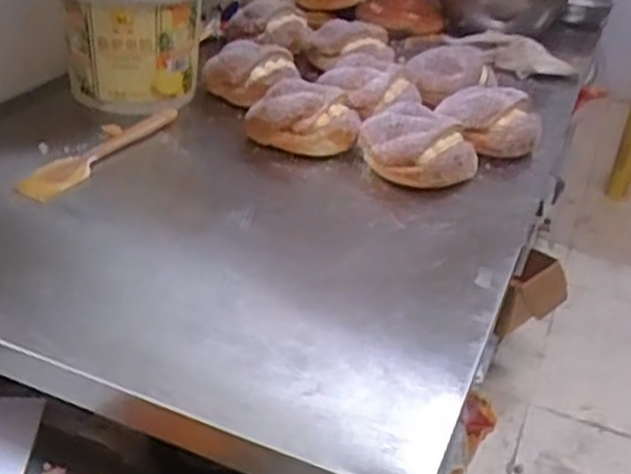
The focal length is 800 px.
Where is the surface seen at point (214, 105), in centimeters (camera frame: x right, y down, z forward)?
(-14.6, -18.9, 115.1)

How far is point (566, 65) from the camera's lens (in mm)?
1540

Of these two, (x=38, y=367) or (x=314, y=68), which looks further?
(x=314, y=68)

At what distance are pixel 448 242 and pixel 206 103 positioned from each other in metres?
0.456

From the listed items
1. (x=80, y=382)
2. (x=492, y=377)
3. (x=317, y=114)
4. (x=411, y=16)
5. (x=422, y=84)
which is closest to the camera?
(x=80, y=382)

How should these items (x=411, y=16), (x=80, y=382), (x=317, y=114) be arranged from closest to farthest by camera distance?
(x=80, y=382) < (x=317, y=114) < (x=411, y=16)

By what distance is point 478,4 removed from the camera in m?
1.655

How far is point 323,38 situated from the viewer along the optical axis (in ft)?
4.208

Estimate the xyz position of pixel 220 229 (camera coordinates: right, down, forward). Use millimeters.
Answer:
(-105, -8, 884)

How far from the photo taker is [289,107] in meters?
1.006

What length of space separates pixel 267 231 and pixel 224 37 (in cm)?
60.2

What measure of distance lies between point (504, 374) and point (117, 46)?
1.498m

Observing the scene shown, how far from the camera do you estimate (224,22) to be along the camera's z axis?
1.336 metres

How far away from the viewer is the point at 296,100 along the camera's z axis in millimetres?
1013

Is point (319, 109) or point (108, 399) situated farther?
point (319, 109)

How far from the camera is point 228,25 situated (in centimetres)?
133.3

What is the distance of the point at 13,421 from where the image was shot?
29.37 inches

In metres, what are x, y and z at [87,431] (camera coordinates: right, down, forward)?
(-0.235, 0.201, 0.821)

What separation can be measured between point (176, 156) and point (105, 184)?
0.114 meters

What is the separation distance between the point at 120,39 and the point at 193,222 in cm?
29.3

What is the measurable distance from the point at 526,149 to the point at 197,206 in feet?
1.533

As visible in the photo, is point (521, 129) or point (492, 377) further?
point (492, 377)

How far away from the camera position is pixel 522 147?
108.9 cm
